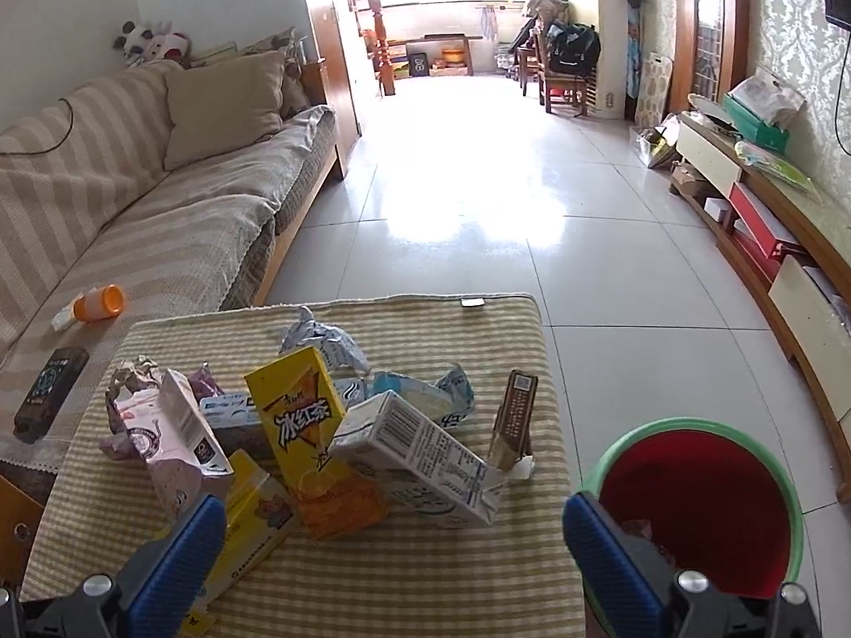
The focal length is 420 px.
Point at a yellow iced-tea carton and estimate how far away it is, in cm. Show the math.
Location: (298, 404)
Edge pixels: (277, 359), (353, 531)
Size in the image = √((353 - 277)² + (531 - 359)²) = 188 px
Real size ≈ 13.0 cm
Distance from the camera = focal length × real size / size in the image = 420 × 13.0 / 188 = 29.0 cm
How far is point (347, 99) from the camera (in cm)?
190.6
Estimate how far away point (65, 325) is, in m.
0.664
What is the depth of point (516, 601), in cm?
25.0
